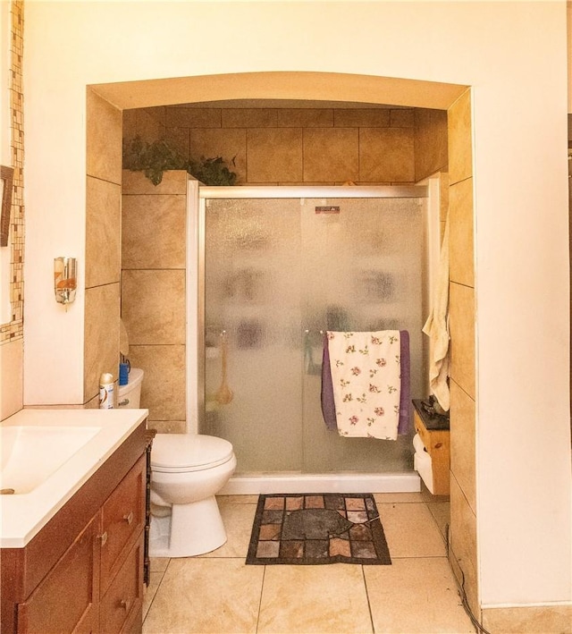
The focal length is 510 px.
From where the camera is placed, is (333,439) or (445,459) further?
(333,439)

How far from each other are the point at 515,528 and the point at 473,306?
0.81 metres

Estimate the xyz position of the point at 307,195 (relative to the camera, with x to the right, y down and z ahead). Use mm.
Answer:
(124, -688, 2877)

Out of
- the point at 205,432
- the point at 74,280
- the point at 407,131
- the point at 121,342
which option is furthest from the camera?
the point at 407,131

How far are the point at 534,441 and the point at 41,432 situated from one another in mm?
1661

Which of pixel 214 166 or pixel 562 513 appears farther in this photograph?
pixel 214 166

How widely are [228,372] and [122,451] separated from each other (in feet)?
4.87

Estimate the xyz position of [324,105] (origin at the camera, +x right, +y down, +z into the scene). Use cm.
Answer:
(28, -150, 362)

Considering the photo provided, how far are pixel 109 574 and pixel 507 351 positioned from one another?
4.82ft

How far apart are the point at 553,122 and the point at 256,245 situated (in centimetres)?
160

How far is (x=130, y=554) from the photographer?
5.22 feet

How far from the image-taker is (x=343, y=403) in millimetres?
2861

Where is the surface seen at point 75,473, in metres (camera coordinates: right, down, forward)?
(-0.50, 0.37, 1.20)

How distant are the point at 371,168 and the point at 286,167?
2.01ft

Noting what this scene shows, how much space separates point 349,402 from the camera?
9.39 ft

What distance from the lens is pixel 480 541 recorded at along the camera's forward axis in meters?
1.83

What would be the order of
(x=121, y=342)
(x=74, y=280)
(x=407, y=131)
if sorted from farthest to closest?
(x=407, y=131) > (x=121, y=342) > (x=74, y=280)

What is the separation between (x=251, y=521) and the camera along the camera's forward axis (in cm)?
262

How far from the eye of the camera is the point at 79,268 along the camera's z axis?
1.84m

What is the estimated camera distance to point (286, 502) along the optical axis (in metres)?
2.84

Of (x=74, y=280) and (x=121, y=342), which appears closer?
(x=74, y=280)

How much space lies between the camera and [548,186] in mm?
1812

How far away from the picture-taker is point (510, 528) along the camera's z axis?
182 centimetres
